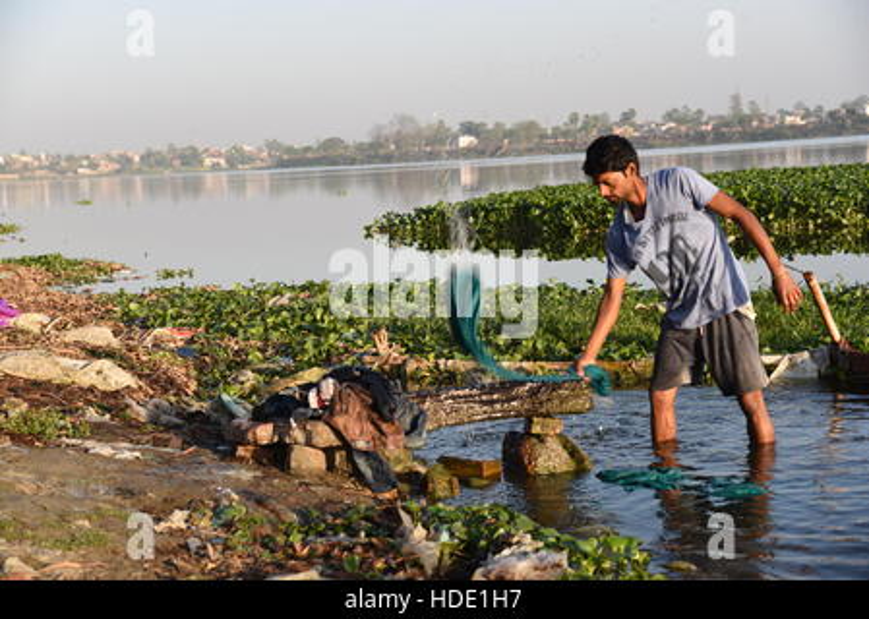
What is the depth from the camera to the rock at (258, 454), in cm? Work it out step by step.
Edge pixels: (233, 455), (277, 456)
Actual size across the view ~ 28.4 cm
Apparent size = sqrt((277 - 233)**2 + (456 - 455)**2) = 44 px
Focal length ~ 1100 px
Distance = focal length * actual size / apparent size = 1100 * 28.4 / 44 = 710.0 cm
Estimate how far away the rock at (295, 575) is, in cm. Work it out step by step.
Edge pixels: (266, 578), (324, 576)
Actual size across the view ~ 24.8 cm
Apparent size = sqrt((324 - 266)**2 + (578 - 576)**2) = 58 px
Distance = focal length * actual size / apparent size = 1100 * 24.8 / 58 = 470.3 cm
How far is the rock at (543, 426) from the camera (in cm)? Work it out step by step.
Edge pixels: (524, 425), (563, 426)
Actual size across the view ~ 26.4 cm
Apparent size = sqrt((563 - 524)**2 + (426 - 425)**2) = 39 px
Distance = focal length * actual size / apparent size = 1100 * 26.4 / 39 = 744.6 cm
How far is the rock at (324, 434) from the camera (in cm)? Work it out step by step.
Edge pixels: (306, 438), (341, 438)
Actual size across the view ~ 22.3 cm
Apparent size = 341 - 306 = 35 px
Distance = focal length * actual size / apparent size = 1100 * 22.3 / 35 = 700.9 cm
